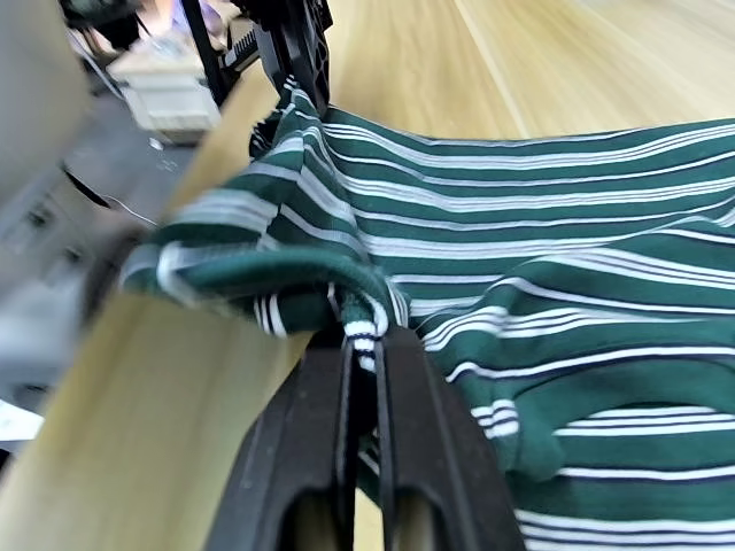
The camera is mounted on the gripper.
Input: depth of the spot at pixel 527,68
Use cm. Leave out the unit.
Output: 33.1
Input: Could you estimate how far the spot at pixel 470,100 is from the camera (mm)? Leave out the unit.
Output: 294
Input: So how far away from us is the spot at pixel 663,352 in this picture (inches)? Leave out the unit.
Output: 5.2
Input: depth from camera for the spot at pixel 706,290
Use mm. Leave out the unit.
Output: 152
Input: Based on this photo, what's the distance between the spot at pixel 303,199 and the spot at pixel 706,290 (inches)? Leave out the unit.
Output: 7.1
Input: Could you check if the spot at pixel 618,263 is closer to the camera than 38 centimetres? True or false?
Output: True
